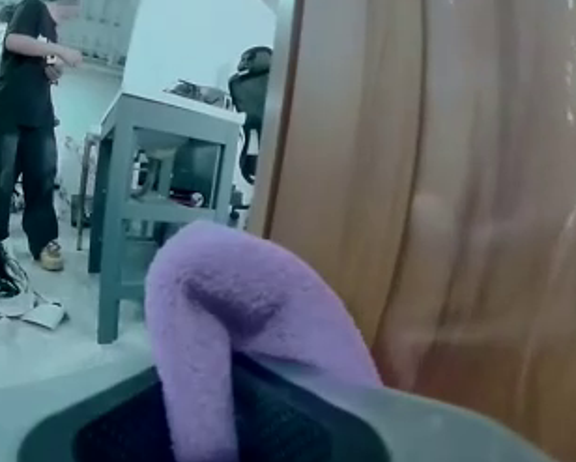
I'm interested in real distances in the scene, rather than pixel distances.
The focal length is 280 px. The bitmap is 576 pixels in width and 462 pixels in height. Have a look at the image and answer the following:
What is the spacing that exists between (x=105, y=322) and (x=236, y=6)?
4533 mm

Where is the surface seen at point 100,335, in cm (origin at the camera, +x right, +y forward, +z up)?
(-57.7, 74.6, -35.0)

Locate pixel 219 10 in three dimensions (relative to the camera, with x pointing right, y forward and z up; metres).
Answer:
(-0.799, 3.211, 3.079)

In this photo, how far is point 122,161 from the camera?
0.692 m

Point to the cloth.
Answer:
[216,313]

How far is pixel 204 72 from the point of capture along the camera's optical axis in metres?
3.181

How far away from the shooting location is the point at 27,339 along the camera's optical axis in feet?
2.035

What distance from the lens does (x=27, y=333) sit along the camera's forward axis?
0.640 metres

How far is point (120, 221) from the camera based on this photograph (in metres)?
0.725

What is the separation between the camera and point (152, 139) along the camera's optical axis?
91.0cm

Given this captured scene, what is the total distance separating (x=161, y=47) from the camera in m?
2.357

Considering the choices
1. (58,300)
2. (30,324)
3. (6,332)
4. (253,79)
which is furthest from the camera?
(253,79)

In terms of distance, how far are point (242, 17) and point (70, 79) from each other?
3.472 metres

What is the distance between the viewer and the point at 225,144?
0.892 meters

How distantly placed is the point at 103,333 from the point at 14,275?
0.513 meters

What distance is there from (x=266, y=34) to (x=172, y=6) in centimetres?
180.4

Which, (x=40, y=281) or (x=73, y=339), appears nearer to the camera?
(x=73, y=339)

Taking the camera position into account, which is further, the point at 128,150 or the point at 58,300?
the point at 58,300
